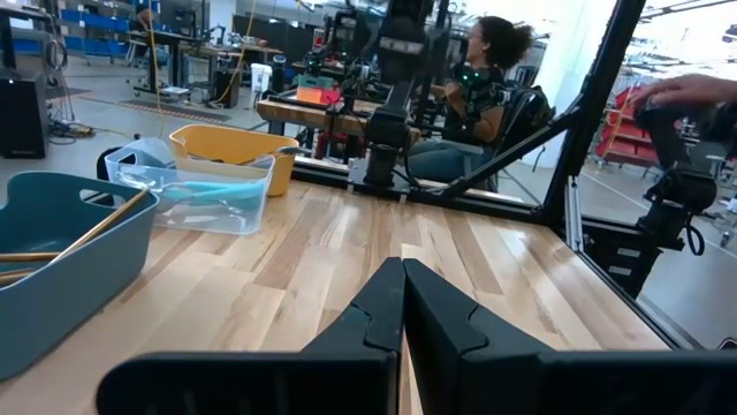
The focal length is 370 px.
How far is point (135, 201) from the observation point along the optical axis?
0.369 metres

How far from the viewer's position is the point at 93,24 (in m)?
5.144

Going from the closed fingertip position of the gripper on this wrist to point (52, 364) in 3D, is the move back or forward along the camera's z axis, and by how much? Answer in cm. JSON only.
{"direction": "forward", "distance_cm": 16.0}

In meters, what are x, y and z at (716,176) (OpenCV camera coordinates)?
(0.673, -0.065, 0.717)

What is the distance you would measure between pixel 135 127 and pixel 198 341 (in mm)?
4395

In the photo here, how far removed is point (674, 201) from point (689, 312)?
225.5cm

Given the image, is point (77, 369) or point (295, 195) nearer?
point (77, 369)

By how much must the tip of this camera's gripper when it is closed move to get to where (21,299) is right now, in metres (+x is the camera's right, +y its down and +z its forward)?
(-0.232, 0.037, 0.125)

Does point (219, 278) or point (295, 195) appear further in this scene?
point (295, 195)

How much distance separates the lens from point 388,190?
2.438 ft

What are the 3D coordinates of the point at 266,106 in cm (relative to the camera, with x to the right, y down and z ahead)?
(-48.4, -48.1, 172.8)

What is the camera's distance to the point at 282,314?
1.217 ft

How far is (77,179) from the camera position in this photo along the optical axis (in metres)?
0.383

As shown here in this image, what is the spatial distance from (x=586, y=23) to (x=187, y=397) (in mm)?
5842

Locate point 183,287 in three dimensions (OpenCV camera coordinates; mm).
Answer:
(-193, 79, 382)

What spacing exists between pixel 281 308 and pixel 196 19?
5.432 metres

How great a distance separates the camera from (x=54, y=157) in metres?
2.908

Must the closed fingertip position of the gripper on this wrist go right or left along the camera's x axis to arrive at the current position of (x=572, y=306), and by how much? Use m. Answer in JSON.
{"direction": "right", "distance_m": 0.255}

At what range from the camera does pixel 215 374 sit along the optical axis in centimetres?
3.5

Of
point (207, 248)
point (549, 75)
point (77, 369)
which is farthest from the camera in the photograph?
point (549, 75)

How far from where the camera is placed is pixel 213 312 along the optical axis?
354 mm

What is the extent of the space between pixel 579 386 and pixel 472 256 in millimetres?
555

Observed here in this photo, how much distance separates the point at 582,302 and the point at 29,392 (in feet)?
1.866

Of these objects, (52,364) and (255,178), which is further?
(255,178)

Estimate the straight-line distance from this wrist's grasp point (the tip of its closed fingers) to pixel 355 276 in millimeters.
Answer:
360

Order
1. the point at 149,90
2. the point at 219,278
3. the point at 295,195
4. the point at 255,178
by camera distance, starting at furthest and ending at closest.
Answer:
1. the point at 149,90
2. the point at 295,195
3. the point at 255,178
4. the point at 219,278

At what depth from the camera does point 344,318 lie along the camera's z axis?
69mm
